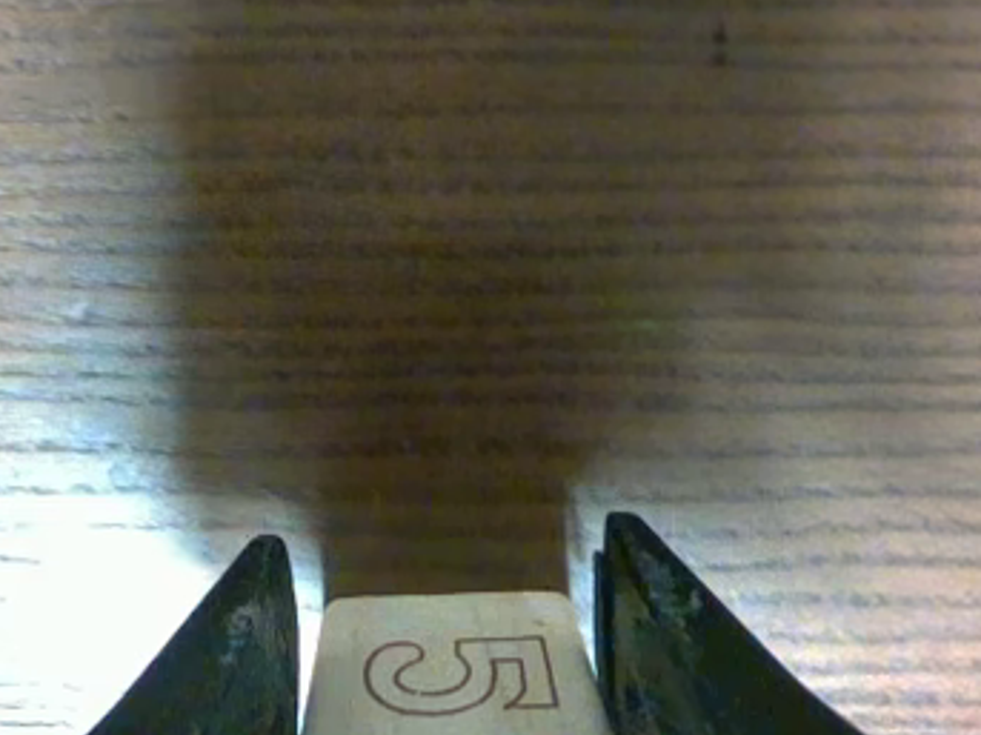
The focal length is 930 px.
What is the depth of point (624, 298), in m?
0.106
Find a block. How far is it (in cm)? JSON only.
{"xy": [453, 704], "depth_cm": 8.0}
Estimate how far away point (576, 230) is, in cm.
10.5
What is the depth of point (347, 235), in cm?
10.5
